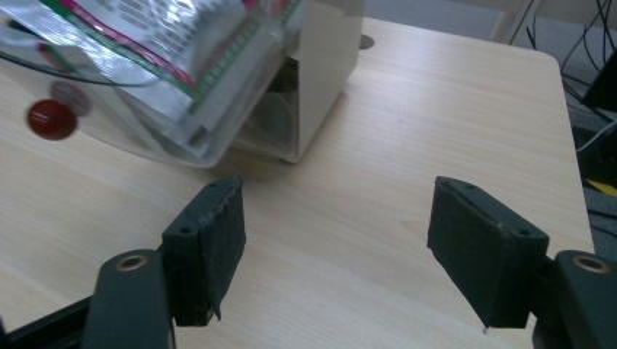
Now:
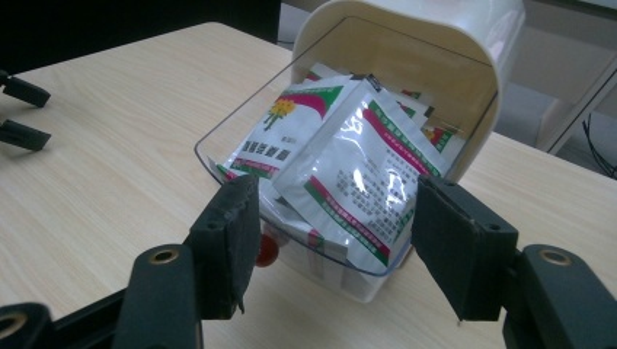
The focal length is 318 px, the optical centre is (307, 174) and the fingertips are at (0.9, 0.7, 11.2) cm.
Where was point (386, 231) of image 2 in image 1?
[174, 49]
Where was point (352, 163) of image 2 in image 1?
out of view
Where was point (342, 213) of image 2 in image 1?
[107, 31]
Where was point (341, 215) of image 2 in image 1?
[105, 34]
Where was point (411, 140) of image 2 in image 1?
out of view
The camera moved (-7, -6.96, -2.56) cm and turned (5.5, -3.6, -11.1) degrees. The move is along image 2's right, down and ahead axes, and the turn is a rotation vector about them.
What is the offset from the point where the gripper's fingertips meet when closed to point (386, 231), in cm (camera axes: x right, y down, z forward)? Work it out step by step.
In image 1: (174, 49)
Lens distortion: small
Corrected for the turn = (174, 49) rotated by (-5.5, 3.6, 11.1) degrees = (223, 65)
Parallax in y = 65 − 231 = -166 px
Pixels from centre = 65 − 174 = -109 px
Depth = (focal length × move down − pixels from centre × move ahead) / parallax = (318 × (-6.96) − (-109) × (-2.56)) / (-166) = (-2213.28 − 279.04) / (-166) = -2492.32 / (-166) = 15.0 cm
Right of the camera = (x − centre x) × depth / focal length = (386 − 307) × 15.0 / 318 = 3.7 cm
Down from the camera = (y − centre y) × depth / focal length = (231 − 174) × 15.0 / 318 = 2.7 cm
From the fingertips = (right, down, depth) − fingertips = (3.7, 2.7, 15.0) − (0.9, 0.7, 11.2) = (2.8, 2.0, 3.8) cm
Between the fingers? no
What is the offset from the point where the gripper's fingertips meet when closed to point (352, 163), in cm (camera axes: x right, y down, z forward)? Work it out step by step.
In image 1: out of view, so can't triangulate
Depth ≈ 15.2 cm
Right of the camera = (x − centre x) × depth / focal length = (352 − 307) × 15.2 / 318 = 2.2 cm
Down from the camera = (y − centre y) × depth / focal length = (163 − 174) × 15.2 / 318 = -0.5 cm
From the fingertips = (right, down, depth) − fingertips = (2.2, -0.5, 15.2) − (0.9, 0.7, 11.2) = (1.3, -1.2, 4.0) cm
Between the fingers? no
